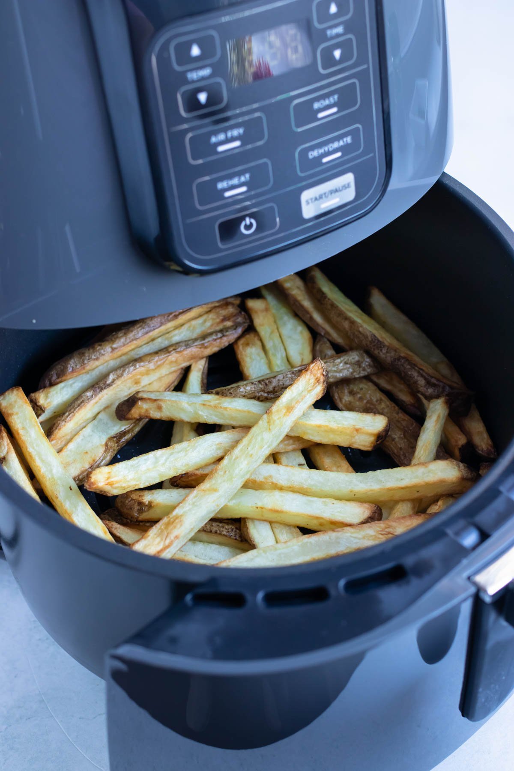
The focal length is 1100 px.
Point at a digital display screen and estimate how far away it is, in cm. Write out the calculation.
Location: (269, 53)
Edge pixels: (229, 68), (309, 38)
Span in pixels = √((309 − 229)² + (68 − 38)²) = 85 px
Real span ≈ 2.8 cm
Distance = focal length × real span ÷ span in pixels = 1100 × 2.8 ÷ 85 = 36.2 cm
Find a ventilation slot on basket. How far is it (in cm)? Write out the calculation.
Location: (295, 597)
Edge pixels: (262, 601), (328, 593)
Span in pixels = √((328 − 262)² + (601 − 593)²) = 66 px
Real span ≈ 2.1 cm
Distance = focal length × real span ÷ span in pixels = 1100 × 2.1 ÷ 66 = 35.0 cm
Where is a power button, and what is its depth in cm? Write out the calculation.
Location: (247, 225)
Edge pixels: (217, 237), (277, 213)
Span in pixels = √((277 − 217)² + (237 − 213)²) = 65 px
Real span ≈ 2.3 cm
Distance = focal length × real span ÷ span in pixels = 1100 × 2.3 ÷ 65 = 38.9 cm
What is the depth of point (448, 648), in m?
0.376
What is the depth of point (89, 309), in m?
0.399
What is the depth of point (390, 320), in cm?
56.8
